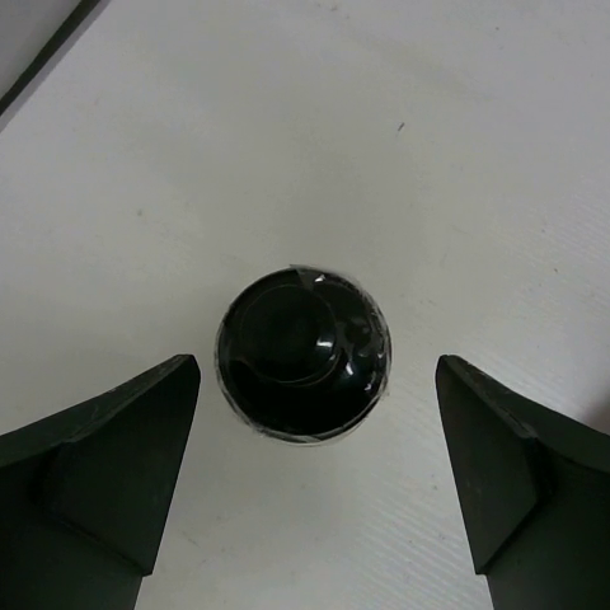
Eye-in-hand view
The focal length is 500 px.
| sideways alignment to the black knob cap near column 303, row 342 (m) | left 0.003 |
